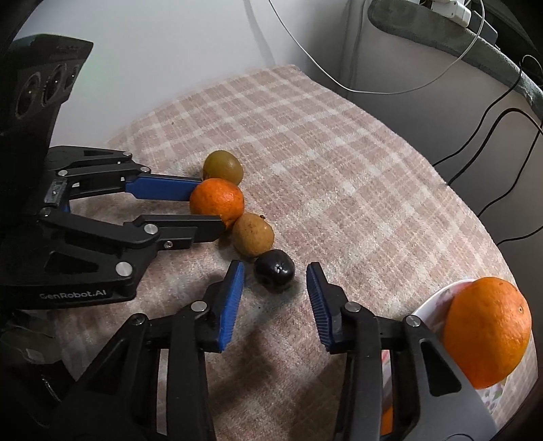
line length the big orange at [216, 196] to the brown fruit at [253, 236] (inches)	1.4
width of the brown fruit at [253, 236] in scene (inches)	1.0
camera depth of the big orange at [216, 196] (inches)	5.0
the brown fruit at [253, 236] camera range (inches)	5.0
